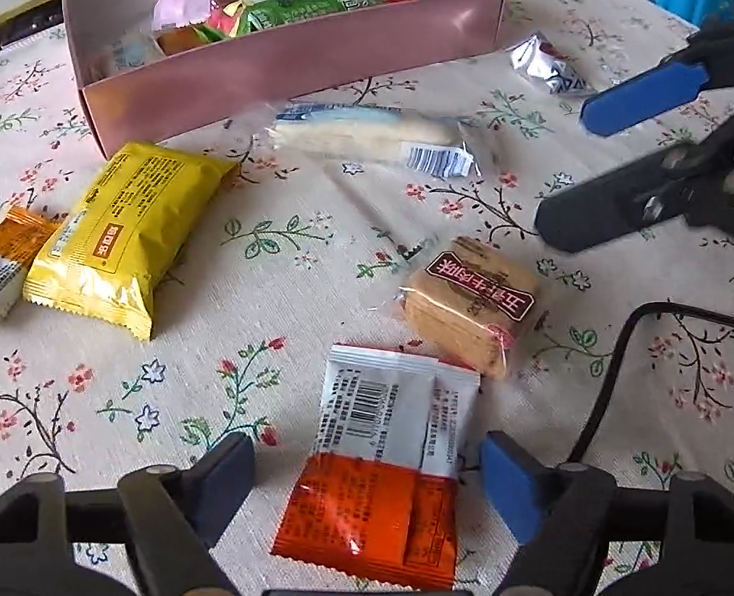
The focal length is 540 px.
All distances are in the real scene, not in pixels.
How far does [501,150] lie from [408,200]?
0.06 meters

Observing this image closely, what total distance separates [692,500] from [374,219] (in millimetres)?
167

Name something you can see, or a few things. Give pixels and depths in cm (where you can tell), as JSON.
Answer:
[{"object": "yellow packet", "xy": [124, 238], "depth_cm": 18.5}, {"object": "orange-and-white sachet", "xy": [378, 471], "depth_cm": 14.2}, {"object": "small silver-blue wrapper", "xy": [545, 64], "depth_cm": 28.7}, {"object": "long clear-wrapped white bar", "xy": [371, 137]}, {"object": "pink box", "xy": [291, 61], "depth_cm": 25.8}]

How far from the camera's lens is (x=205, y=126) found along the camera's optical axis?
0.851 feet

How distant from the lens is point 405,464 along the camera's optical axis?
0.14 meters

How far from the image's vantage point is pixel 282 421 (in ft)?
0.55

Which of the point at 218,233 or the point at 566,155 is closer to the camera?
the point at 218,233

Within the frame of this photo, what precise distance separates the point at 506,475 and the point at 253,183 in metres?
0.17

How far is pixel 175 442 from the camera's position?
0.16m

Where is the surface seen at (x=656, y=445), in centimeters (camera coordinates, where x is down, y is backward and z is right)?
(4.9, -16.0, 9.8)

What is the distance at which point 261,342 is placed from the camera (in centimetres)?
18.4

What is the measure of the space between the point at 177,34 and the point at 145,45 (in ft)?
0.08

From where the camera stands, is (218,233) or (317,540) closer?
(317,540)

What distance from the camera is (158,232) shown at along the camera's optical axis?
0.19m

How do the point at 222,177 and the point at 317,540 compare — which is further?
the point at 222,177

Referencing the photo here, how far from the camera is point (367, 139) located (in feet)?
0.74

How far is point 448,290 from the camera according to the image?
0.558 feet

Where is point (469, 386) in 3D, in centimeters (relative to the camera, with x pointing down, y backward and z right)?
(2.7, -16.1, 3.1)
